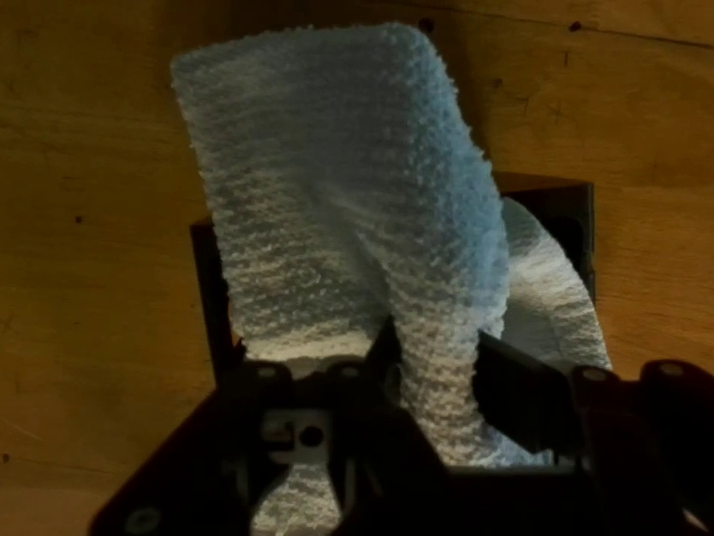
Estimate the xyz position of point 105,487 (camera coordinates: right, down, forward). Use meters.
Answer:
(-0.167, 0.146, 0.353)

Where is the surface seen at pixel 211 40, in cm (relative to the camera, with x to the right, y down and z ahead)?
(-7.8, -12.2, 29.1)

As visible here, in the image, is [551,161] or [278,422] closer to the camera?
[278,422]

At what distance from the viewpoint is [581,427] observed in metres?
0.100

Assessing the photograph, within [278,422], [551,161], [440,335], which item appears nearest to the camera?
[278,422]

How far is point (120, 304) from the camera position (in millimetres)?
323

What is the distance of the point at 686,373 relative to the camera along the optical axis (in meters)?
0.126

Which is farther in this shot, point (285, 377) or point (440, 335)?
point (440, 335)

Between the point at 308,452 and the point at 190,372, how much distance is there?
23.5 cm

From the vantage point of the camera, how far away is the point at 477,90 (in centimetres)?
29.7

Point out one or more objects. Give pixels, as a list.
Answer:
- cloth (354,194)

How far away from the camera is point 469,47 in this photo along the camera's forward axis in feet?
0.959

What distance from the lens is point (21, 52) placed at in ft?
0.957

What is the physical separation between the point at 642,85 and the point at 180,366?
0.305 meters

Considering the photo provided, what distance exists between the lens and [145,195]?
30.8cm

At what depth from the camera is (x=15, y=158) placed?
0.997ft

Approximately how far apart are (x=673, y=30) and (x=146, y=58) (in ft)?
0.909

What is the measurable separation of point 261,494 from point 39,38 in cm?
29.0
